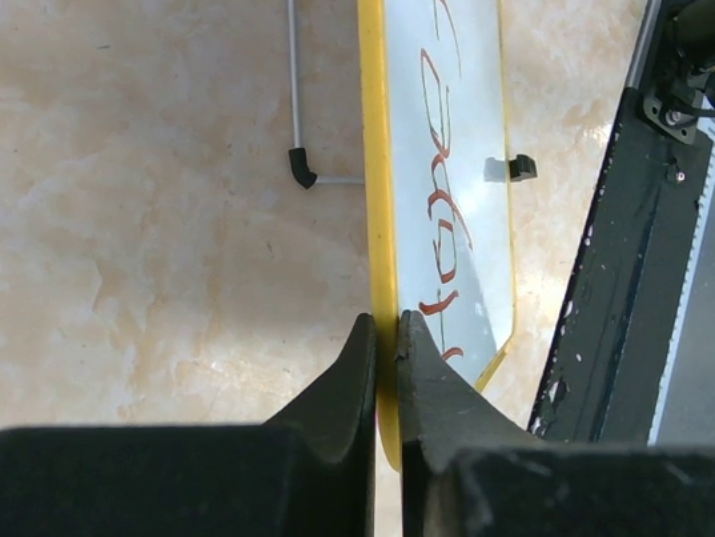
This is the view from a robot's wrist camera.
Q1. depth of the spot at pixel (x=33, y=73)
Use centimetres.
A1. 31 centimetres

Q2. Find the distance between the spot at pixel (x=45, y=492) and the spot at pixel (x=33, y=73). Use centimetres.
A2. 34 centimetres

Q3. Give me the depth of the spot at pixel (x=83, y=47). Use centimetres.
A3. 32 centimetres

